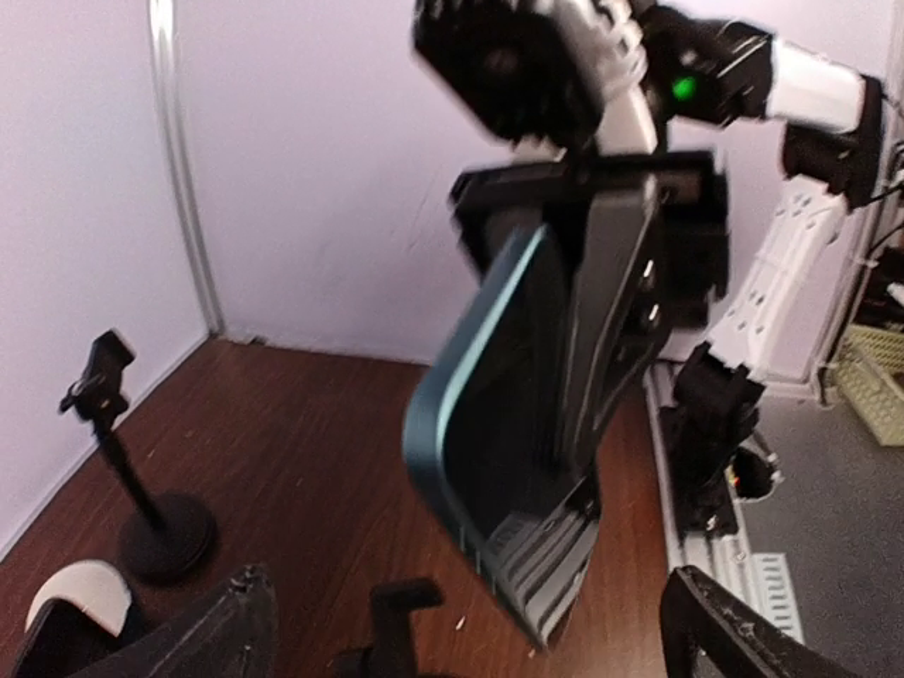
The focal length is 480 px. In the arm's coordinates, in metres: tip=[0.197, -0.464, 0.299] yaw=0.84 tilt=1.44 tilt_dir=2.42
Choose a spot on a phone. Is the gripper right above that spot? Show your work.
Phone: pixel (482, 423)
Going straight down, the gripper lands at: (469, 600)
Offset right in the picture ≈ 0.004 m
Offset up in the picture ≈ 0.014 m
Picture right, in the arm's axes = (cos(yaw), sin(yaw)) = (cos(0.84), sin(0.84)) = (0.667, 0.745)
Picture up, in the arm's axes = (-sin(yaw), cos(yaw)) = (-0.745, 0.667)
Move = offset right × picture right + offset up × picture up = 0.004 × (0.667, 0.745) + 0.014 × (-0.745, 0.667) = (-0.008, 0.012) m
Goal = tip + move = (0.197, -0.464) + (-0.008, 0.012) = (0.189, -0.452) m
Distance to move = √((-0.008)² + 0.012²) = 0.014 m
Lined up (within 0.02 m)? 0.014 < 0.02, so yes
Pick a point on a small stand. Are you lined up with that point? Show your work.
Small stand: pixel (167, 537)
Going straight down, the gripper lands at: (469, 600)
Offset right in the picture ≈ -0.306 m
Offset up in the picture ≈ 0.176 m
Picture right, in the arm's axes = (cos(yaw), sin(yaw)) = (cos(0.84), sin(0.84)) = (0.667, 0.745)
Picture up, in the arm's axes = (-sin(yaw), cos(yaw)) = (-0.745, 0.667)
Move = offset right × picture right + offset up × picture up = -0.306 × (0.667, 0.745) + 0.176 × (-0.745, 0.667) = (-0.335, -0.111) m
Goal = tip + move = (0.197, -0.464) + (-0.335, -0.111) = (-0.138, -0.575) m
Distance to move = √((-0.335)² + (-0.111)²) = 0.353 m
Lined up (within 0.02 m)? 0.353 ≥ 0.02, so no
